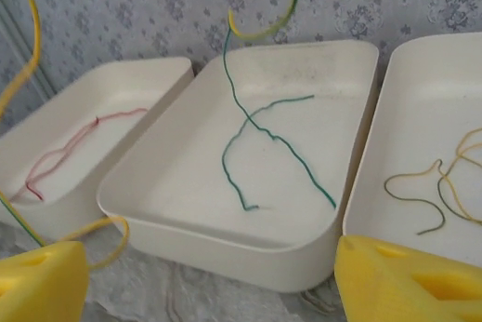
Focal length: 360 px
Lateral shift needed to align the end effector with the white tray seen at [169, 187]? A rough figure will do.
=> left: 5 cm
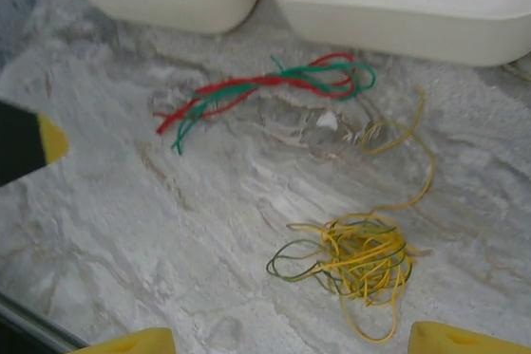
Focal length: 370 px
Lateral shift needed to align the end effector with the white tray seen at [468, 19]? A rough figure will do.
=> right: 13 cm
